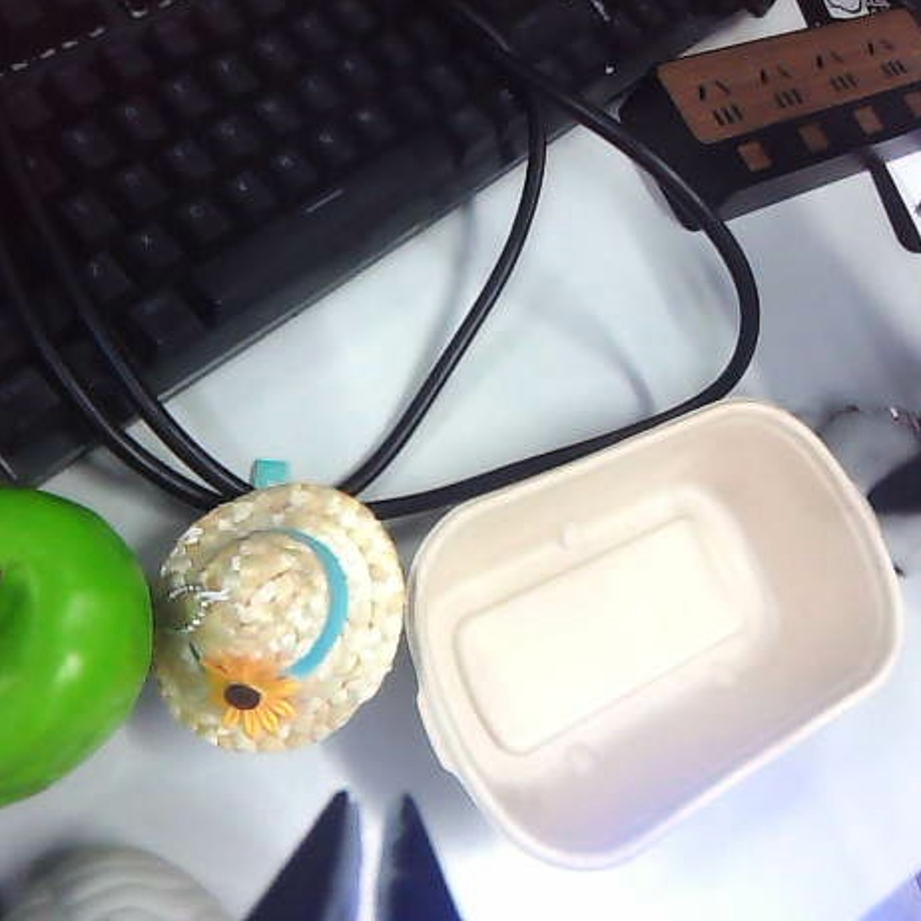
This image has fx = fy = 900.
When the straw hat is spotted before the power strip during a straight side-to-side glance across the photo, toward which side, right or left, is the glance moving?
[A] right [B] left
A
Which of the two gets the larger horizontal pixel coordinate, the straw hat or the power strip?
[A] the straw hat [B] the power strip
B
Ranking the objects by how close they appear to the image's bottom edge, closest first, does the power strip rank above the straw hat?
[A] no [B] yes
A
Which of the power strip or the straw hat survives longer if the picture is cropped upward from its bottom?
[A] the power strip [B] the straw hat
A
